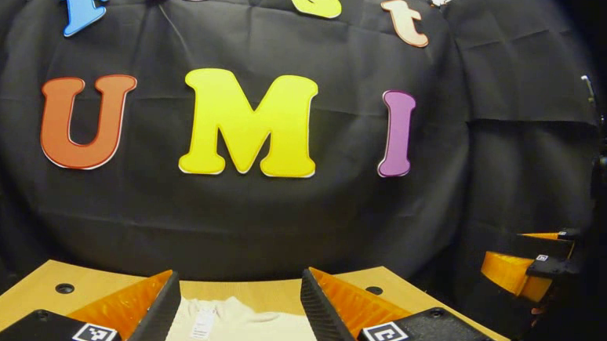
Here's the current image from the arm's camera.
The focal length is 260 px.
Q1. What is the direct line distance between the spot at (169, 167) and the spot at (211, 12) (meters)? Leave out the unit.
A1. 0.499

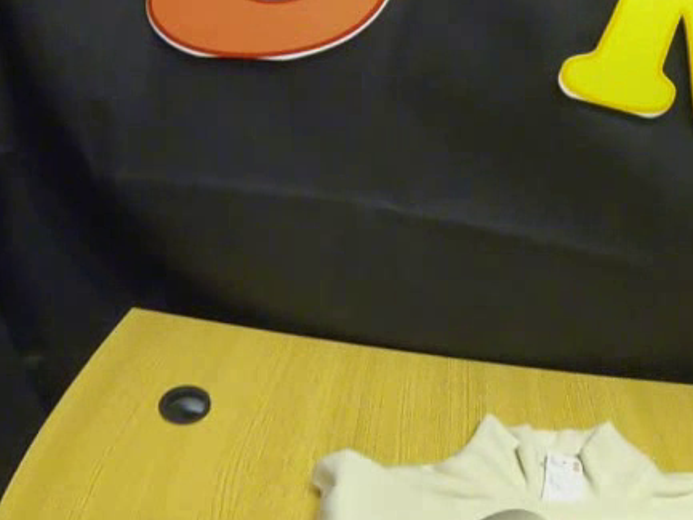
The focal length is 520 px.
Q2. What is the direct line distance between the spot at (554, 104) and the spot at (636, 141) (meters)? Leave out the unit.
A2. 0.072

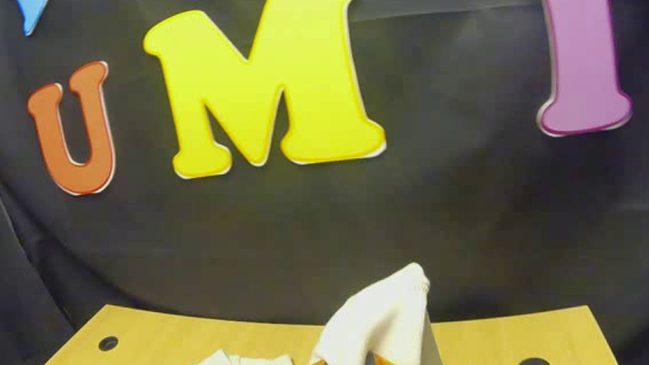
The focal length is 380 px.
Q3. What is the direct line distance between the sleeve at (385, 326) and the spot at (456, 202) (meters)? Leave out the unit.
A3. 0.424

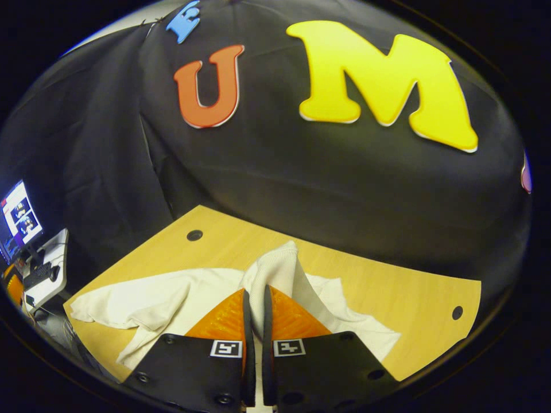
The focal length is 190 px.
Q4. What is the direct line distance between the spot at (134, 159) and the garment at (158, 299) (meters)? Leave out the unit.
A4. 0.725

